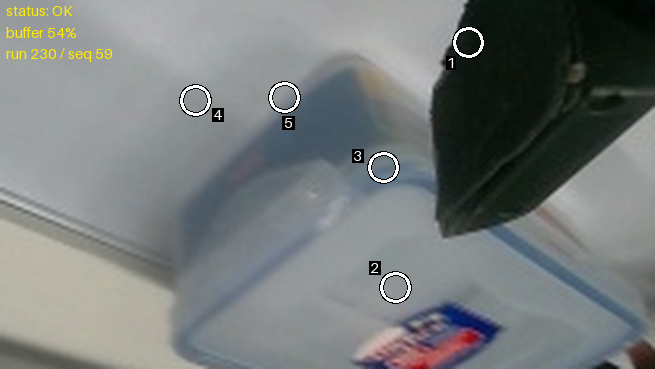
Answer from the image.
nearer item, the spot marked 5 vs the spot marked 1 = the spot marked 1
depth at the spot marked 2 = 261 millimeters
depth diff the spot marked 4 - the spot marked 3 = 43 millimeters
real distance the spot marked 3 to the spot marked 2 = 64 millimeters
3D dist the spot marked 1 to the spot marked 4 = 184 millimeters
